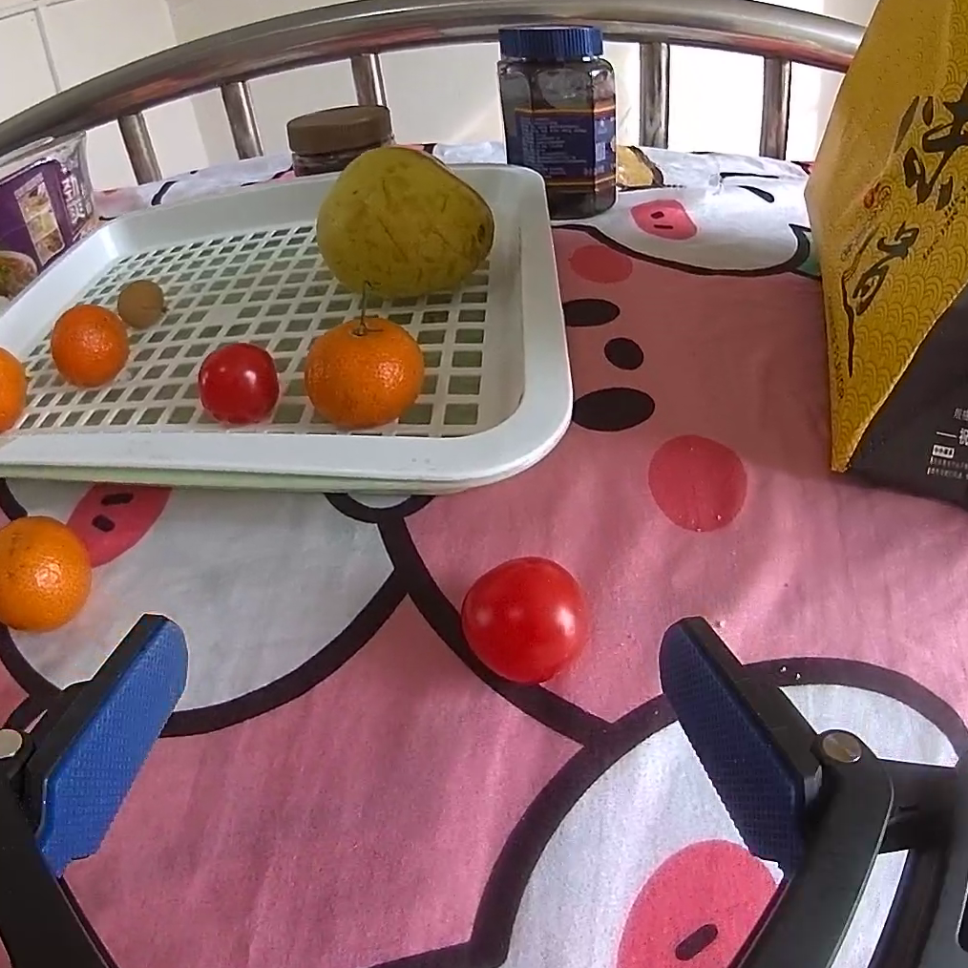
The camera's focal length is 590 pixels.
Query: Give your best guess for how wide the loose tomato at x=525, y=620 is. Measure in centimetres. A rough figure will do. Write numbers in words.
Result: Three centimetres
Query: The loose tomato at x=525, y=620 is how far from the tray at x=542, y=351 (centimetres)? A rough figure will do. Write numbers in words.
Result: Nine centimetres
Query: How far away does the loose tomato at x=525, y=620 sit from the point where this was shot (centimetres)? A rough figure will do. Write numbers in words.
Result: Thirteen centimetres
